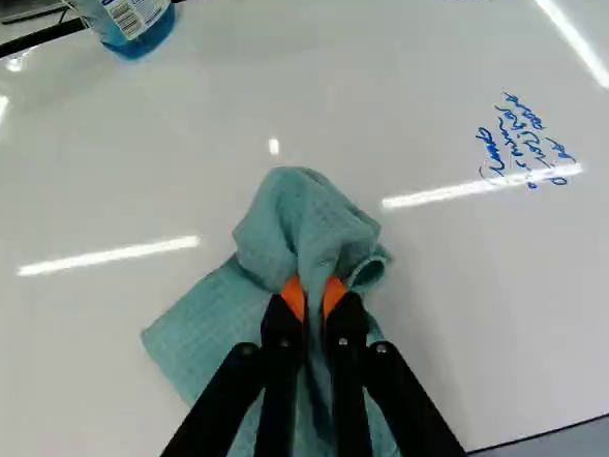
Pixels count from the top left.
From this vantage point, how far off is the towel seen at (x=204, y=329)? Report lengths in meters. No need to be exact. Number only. 0.16
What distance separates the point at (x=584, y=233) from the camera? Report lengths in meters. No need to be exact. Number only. 0.20
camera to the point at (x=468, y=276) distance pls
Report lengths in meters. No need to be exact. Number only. 0.20
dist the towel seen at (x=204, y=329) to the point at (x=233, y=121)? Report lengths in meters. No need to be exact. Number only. 0.23
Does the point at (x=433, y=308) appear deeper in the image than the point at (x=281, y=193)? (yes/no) Yes
